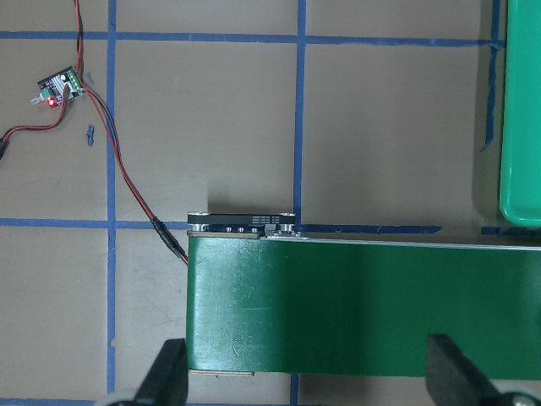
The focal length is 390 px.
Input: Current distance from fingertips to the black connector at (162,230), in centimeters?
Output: 37.6 centimeters.
